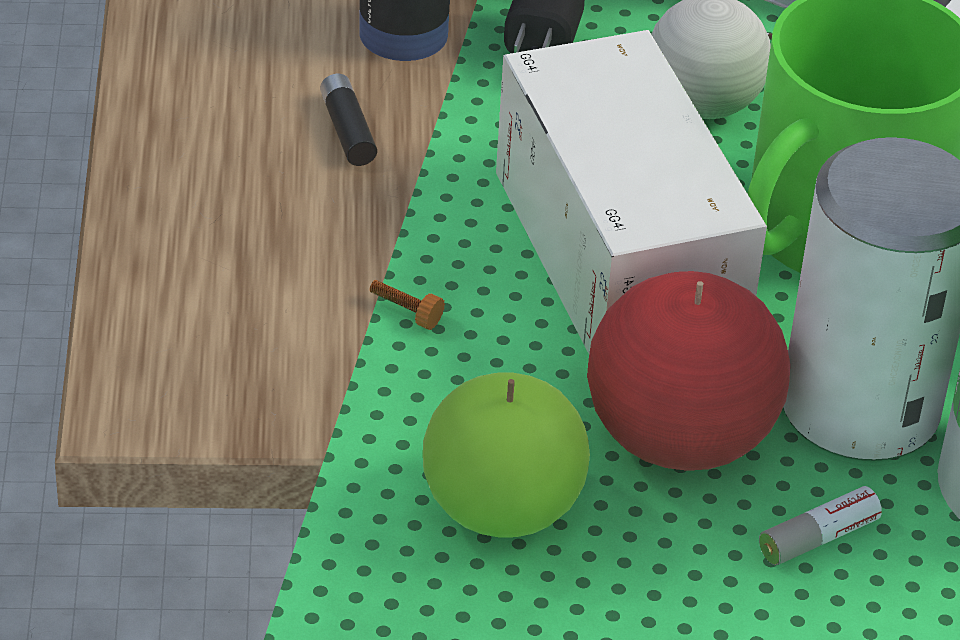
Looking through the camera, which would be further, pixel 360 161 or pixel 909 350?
pixel 360 161

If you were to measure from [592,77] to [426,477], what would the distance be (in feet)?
0.700

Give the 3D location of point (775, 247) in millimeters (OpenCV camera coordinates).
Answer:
(125, -31, 1201)

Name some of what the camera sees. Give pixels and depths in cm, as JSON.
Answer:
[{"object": "plug", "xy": [541, 23], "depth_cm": 130.9}, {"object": "box", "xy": [618, 174], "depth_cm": 116.7}]

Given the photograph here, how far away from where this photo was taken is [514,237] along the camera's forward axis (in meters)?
1.238

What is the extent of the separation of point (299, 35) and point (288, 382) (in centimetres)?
23.2

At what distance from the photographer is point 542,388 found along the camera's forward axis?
109.1cm

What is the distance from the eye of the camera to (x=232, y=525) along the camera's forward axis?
2.331 metres

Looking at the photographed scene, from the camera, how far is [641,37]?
1.234 m

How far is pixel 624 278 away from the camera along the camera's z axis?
114.2 centimetres

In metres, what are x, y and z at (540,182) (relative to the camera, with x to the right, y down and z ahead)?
(0.026, -0.059, 1.206)

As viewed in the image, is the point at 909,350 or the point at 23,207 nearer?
the point at 909,350

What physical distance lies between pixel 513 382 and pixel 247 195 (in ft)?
0.742

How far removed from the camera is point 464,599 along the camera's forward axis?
1.086 metres

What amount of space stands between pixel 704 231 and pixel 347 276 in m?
0.165

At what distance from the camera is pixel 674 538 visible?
1114 millimetres

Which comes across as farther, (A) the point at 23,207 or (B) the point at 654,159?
(A) the point at 23,207

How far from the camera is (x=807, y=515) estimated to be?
3.631ft
